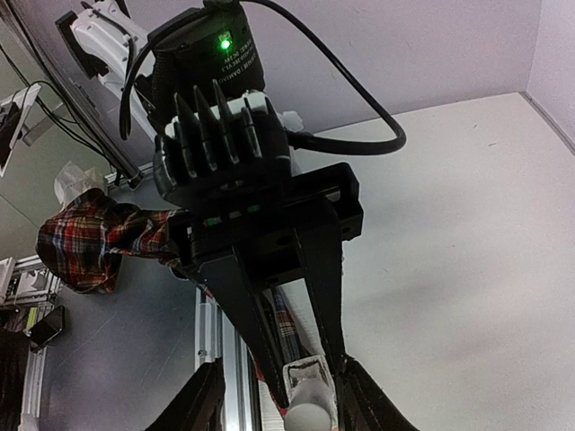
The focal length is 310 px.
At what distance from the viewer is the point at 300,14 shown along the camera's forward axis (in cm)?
47.6

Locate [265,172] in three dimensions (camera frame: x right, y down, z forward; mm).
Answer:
(-4, -12, 82)

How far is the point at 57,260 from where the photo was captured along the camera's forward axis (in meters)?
0.54

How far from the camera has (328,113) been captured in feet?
2.13

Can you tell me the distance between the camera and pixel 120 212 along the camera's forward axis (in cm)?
60.5

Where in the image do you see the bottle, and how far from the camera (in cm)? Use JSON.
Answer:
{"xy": [310, 399], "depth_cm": 9.9}

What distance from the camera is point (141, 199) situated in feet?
2.25

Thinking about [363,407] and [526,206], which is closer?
[363,407]

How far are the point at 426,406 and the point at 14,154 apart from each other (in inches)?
57.79

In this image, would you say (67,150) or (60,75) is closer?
(60,75)

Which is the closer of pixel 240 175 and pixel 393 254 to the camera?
pixel 240 175

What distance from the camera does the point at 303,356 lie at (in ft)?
1.20

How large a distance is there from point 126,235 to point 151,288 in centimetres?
11.8

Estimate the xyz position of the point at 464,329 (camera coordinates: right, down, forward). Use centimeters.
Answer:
(25.3, 15.7, 35.8)

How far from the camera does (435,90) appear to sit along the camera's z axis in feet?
2.00

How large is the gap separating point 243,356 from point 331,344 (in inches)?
13.32

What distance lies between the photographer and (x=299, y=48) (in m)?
0.53

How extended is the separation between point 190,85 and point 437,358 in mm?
417
